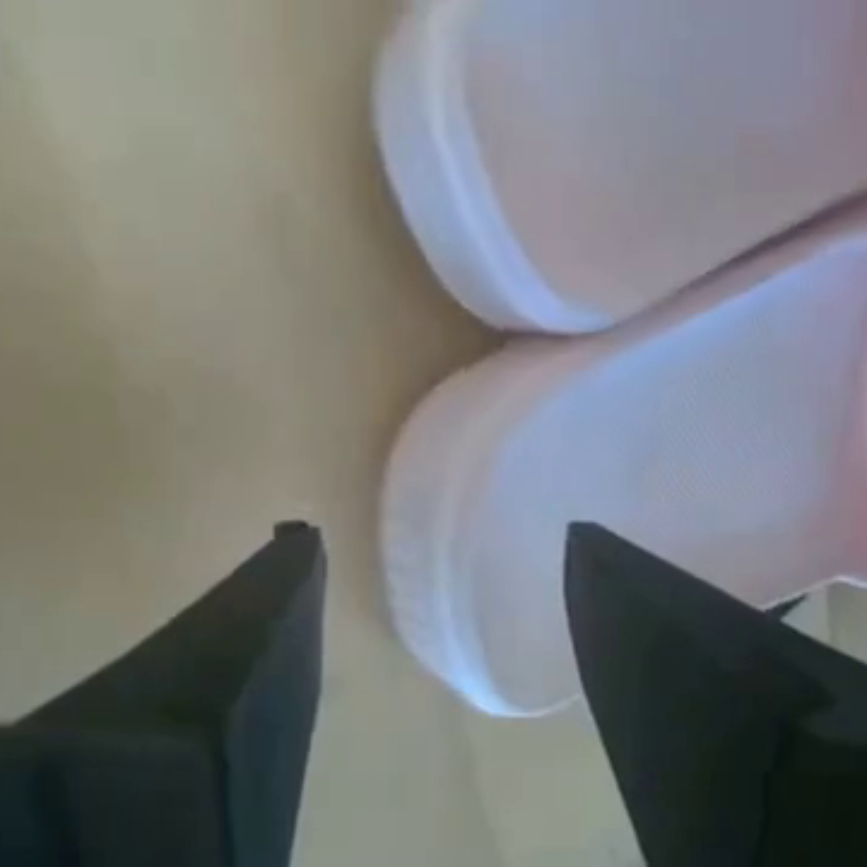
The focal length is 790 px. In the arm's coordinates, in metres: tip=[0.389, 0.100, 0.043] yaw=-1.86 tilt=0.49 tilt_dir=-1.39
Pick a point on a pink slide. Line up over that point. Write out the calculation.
Pink slide: pixel (798, 429)
Going straight down, the gripper lands at: (314, 482)
Offset right in the image ≈ 0.139 m
Offset up in the image ≈ 0.004 m
Image right, in the arm's axes = (cos(yaw), sin(yaw)) = (cos(-1.86), sin(-1.86)) = (-0.285, -0.958)
Image up, in the arm's axes = (-sin(yaw), cos(yaw)) = (0.958, -0.285)
Move = offset right × image right + offset up × image up = 0.139 × (-0.285, -0.958) + 0.004 × (0.958, -0.285) = (-0.036, -0.134) m
Target = tip + move = (0.389, 0.100) + (-0.036, -0.134) = (0.353, -0.034) m
Distance to move = √((-0.036)² + (-0.134)²) = 0.139 m
Lined up to begin with (within 0.02 m)? 0.139 ≥ 0.02, so no
